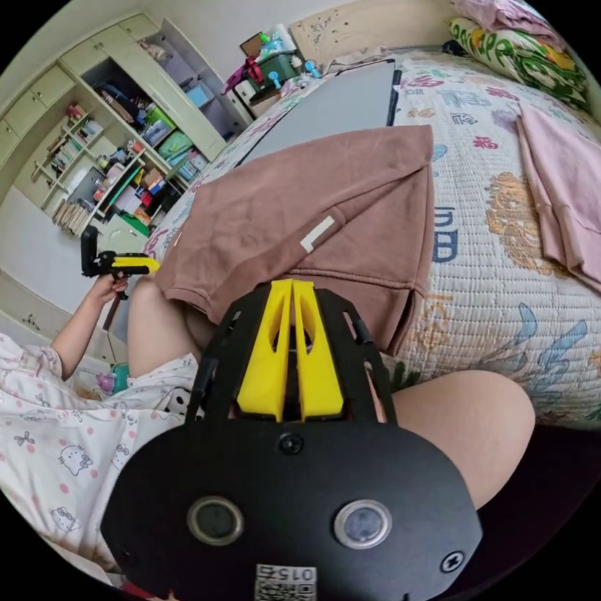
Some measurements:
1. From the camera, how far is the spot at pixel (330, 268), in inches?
10.3
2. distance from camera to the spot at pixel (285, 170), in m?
0.410
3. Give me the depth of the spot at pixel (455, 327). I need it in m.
0.203
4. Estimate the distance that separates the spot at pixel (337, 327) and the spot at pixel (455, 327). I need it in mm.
205
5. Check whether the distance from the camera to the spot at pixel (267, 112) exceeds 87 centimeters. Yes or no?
Yes.
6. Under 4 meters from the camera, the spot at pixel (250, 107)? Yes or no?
Yes.
